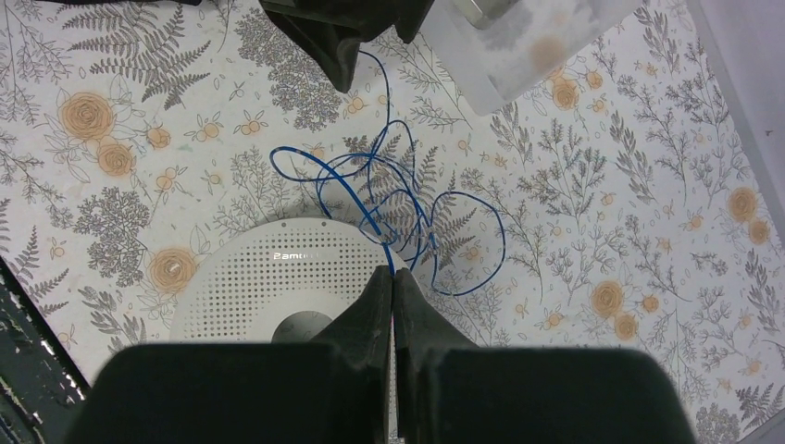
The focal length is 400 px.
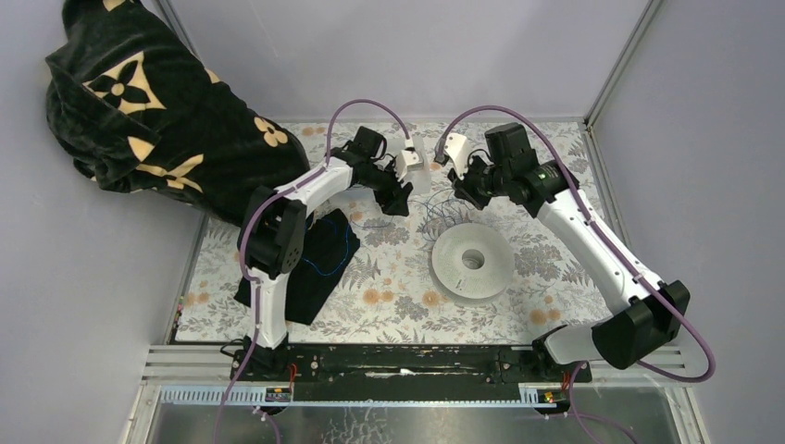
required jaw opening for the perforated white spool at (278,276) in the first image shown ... 74 millimeters
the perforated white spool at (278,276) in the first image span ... 159 millimeters
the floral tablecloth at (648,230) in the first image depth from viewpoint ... 438 millimeters
